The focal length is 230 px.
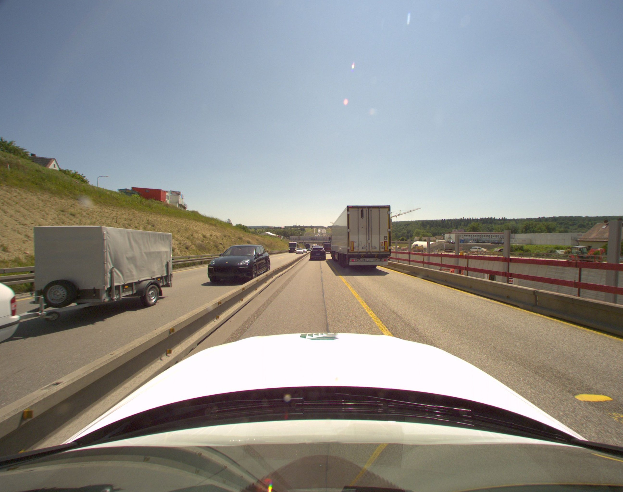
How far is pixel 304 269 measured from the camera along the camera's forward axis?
1542 cm

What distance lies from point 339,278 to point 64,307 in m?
8.97

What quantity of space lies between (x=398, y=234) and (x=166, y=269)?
1139 centimetres

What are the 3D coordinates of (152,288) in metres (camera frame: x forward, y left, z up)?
(6.59, 4.61, -1.22)

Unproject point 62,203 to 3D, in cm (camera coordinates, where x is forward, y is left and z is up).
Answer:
(1887, 2055, 332)

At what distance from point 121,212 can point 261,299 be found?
2689 cm

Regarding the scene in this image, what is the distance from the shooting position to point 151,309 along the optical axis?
5792 mm

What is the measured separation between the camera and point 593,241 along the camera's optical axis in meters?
56.1

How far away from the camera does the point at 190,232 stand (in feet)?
112

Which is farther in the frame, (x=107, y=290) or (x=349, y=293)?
(x=349, y=293)

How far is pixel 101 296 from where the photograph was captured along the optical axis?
547 cm

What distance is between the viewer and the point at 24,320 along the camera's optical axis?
345 cm

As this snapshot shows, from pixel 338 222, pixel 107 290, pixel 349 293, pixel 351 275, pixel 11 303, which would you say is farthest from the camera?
pixel 338 222

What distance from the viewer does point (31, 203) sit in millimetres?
16219

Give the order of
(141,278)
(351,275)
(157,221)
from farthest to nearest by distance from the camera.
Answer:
1. (157,221)
2. (351,275)
3. (141,278)

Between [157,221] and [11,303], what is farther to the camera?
[157,221]

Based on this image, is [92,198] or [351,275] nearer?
[351,275]

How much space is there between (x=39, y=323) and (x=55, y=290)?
0.53m

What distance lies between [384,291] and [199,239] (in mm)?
32307

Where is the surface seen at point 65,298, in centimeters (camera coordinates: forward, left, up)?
(403, 433, -92)

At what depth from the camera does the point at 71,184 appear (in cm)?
2228

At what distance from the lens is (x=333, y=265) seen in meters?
18.9

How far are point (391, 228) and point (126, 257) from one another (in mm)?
12065
